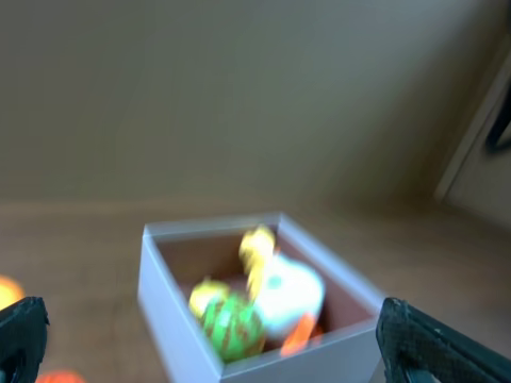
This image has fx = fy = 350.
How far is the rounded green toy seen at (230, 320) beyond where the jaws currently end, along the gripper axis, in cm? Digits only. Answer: 16.2
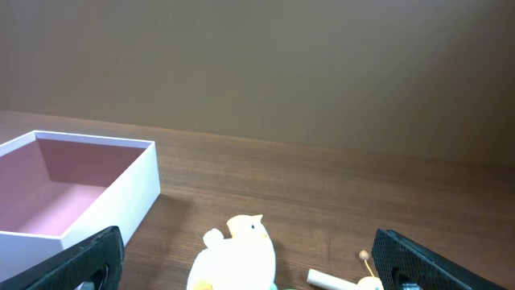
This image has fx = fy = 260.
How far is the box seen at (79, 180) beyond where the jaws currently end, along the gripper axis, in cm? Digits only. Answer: 28.5
